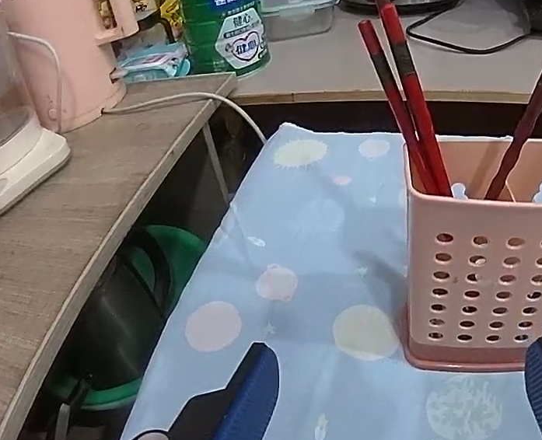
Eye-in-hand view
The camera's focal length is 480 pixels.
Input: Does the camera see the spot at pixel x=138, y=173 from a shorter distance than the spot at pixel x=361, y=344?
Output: No
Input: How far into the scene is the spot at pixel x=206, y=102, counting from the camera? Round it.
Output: 60 centimetres
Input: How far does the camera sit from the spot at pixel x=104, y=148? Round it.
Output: 57 centimetres
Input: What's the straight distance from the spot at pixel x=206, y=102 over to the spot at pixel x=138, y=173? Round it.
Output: 15 centimetres
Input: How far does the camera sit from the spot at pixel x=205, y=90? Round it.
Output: 62 centimetres
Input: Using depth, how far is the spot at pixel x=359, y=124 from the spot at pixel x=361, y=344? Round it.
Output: 38 centimetres
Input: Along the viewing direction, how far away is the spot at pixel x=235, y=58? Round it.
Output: 68 centimetres
